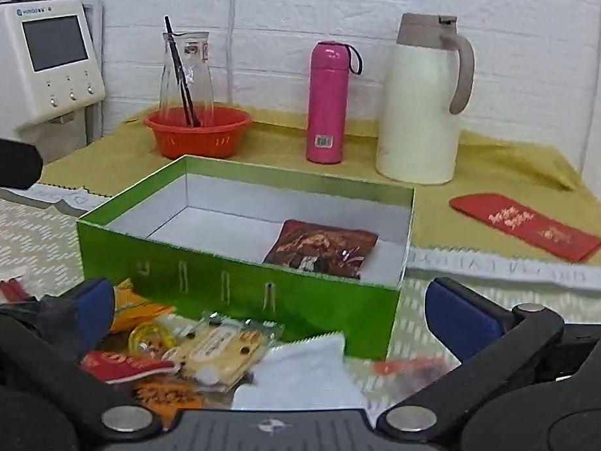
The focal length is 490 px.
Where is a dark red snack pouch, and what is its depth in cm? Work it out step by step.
Position in the image: (323, 246)
Opposite edges: (276, 241), (368, 256)
Span in pixels = √((368 − 276)² + (256 − 241)²) = 93 px
Physical span ≈ 9.9 cm
Distance = focal length × physical span / span in pixels = 490 × 9.9 / 93 = 52.2 cm
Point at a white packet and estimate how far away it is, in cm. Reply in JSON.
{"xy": [303, 370], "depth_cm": 29.9}
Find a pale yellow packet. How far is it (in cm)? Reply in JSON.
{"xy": [223, 350], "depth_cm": 32.2}
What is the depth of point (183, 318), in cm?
39.1
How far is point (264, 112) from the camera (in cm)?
89.3
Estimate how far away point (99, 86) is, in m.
0.948
